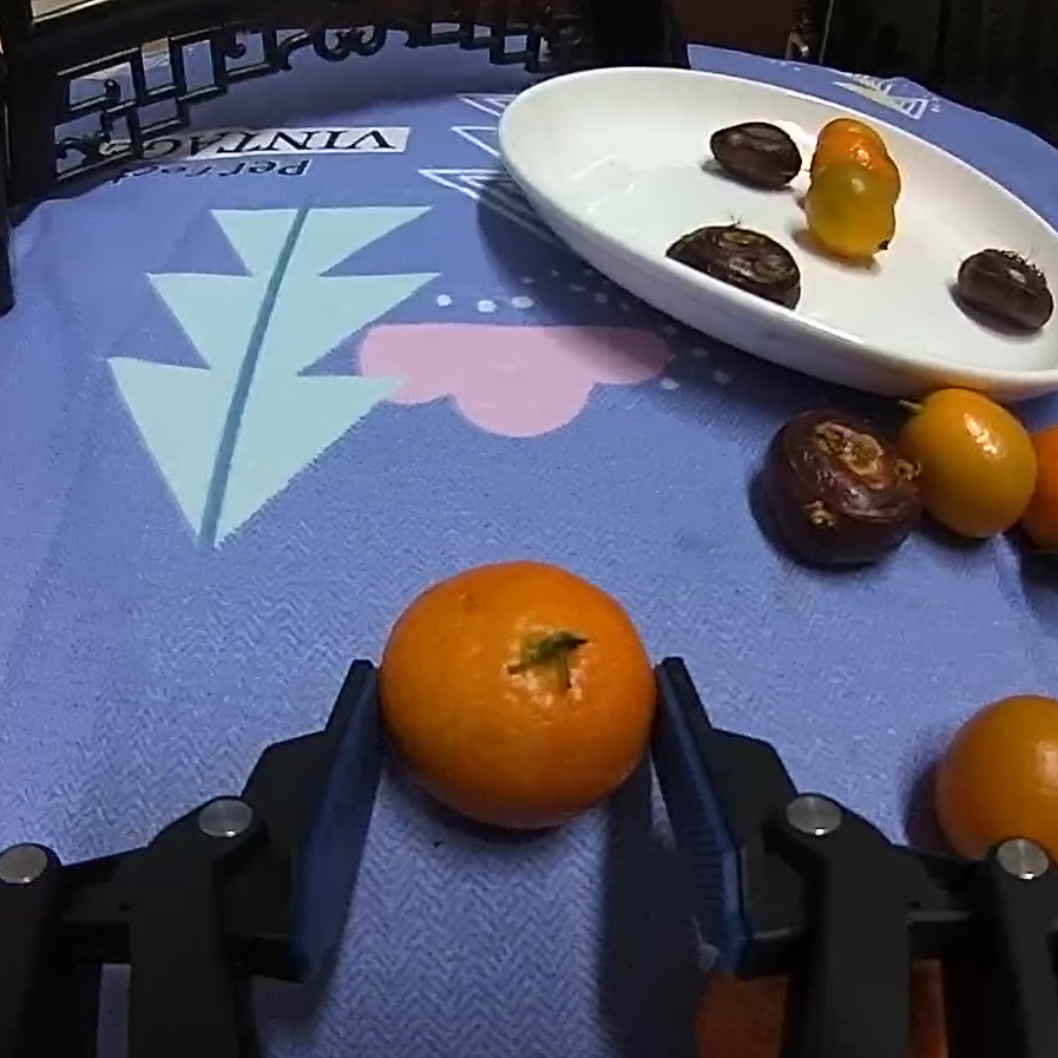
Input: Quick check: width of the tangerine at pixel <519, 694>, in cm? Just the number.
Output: 4.1
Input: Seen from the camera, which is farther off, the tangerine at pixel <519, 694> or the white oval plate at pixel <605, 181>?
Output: white oval plate
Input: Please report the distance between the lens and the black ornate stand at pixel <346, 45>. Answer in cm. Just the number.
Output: 30.0
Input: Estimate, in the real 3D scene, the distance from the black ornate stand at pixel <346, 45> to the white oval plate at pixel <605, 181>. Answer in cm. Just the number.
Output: 15.6
